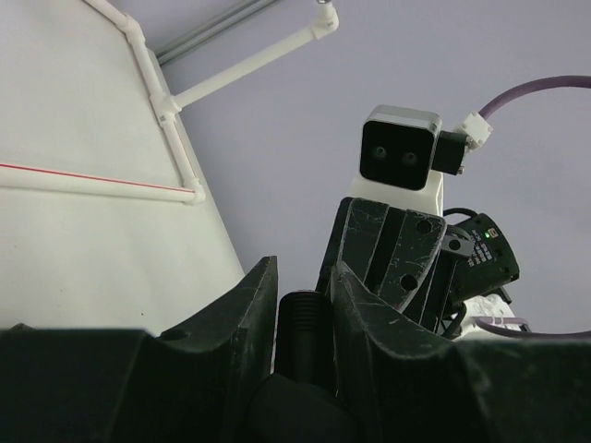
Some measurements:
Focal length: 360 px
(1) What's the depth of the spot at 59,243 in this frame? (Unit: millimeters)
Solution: 380 mm
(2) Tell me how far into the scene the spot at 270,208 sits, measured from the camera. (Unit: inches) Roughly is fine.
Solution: 34 in
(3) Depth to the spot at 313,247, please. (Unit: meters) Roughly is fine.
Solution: 0.83 m
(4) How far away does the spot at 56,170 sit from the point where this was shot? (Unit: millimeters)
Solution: 418 mm
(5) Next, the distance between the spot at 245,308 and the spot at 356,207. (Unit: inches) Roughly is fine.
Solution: 5 in
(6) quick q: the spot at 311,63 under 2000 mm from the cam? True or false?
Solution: true
